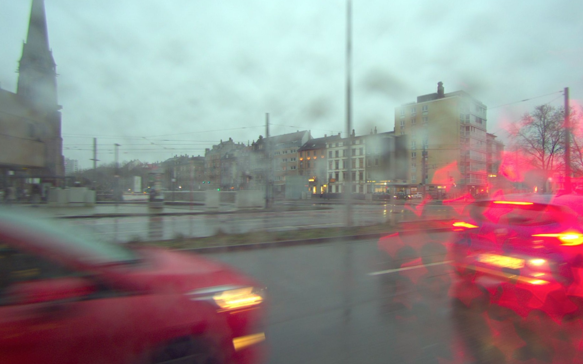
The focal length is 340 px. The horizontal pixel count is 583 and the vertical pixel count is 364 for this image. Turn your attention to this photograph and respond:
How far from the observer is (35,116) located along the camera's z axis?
80.6 feet

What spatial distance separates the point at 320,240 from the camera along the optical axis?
8819 millimetres

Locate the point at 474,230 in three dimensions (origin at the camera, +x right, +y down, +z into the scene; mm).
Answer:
(2599, 658, 4798)

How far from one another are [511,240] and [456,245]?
690 millimetres

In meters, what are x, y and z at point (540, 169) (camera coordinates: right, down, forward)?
(55.38, -2.64, 75.28)

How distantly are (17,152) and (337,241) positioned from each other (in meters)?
24.7

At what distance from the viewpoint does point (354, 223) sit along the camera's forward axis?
12.9 meters

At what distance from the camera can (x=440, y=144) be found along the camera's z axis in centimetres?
7993

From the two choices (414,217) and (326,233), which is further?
(414,217)

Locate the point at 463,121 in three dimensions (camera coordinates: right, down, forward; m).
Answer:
(41.05, -13.92, 80.43)

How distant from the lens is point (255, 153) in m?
35.8

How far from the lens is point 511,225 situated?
4.46 m

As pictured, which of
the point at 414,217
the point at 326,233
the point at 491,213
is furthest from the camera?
the point at 414,217

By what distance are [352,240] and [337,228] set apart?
6.56 feet

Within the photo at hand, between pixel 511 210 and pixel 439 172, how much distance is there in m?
81.9

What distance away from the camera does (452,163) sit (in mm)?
77922

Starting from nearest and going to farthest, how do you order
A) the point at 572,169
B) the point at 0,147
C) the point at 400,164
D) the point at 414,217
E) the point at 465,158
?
the point at 400,164
the point at 414,217
the point at 0,147
the point at 572,169
the point at 465,158

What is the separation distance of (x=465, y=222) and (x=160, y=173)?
22763mm

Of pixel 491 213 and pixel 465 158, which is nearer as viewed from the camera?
pixel 491 213

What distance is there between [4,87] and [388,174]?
25141 mm

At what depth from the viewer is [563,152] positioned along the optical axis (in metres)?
19.6

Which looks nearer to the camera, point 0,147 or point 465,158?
point 0,147

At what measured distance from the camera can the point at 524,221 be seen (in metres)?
4.37
